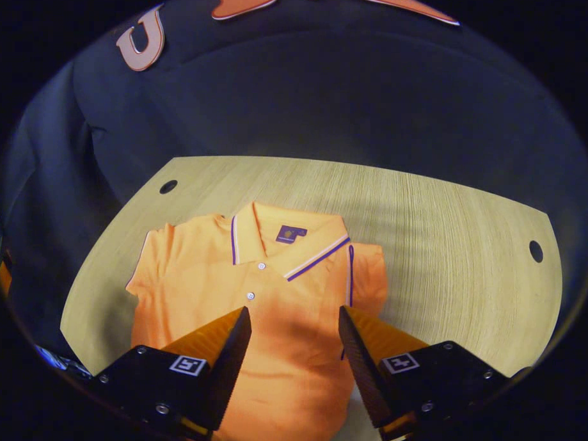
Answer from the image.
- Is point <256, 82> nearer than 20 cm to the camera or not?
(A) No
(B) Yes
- A
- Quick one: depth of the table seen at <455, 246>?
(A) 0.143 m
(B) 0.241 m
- B
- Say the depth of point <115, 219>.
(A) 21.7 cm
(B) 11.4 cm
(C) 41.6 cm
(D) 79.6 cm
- C
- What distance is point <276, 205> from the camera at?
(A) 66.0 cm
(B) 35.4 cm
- B
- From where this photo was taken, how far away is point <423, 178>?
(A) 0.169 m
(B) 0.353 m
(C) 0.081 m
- B
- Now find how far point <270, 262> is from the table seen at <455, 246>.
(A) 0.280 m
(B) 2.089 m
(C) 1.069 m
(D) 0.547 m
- A
